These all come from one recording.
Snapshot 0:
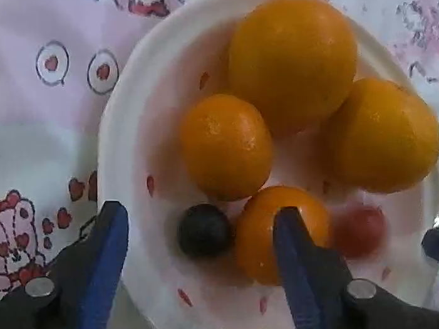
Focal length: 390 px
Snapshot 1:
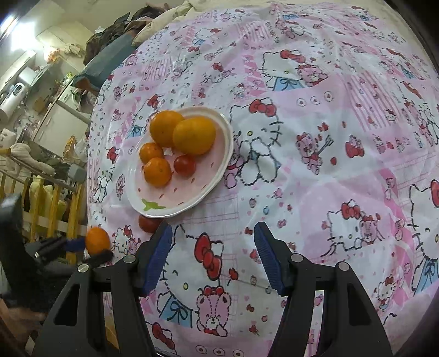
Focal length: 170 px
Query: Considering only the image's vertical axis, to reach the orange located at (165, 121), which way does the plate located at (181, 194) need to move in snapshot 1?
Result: Up.
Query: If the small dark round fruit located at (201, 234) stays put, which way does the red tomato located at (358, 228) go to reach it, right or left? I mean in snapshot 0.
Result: Left.
